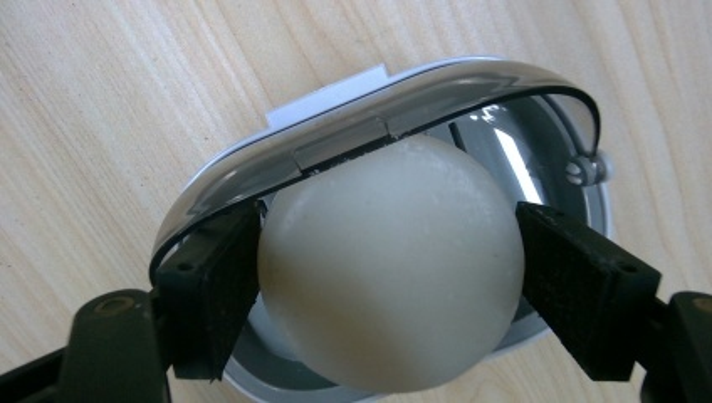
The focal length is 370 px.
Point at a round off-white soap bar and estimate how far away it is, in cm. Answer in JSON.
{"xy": [392, 261], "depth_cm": 7.8}
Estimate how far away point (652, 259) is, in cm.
16.2
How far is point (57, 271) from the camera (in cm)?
15.4
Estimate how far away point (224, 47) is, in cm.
13.4
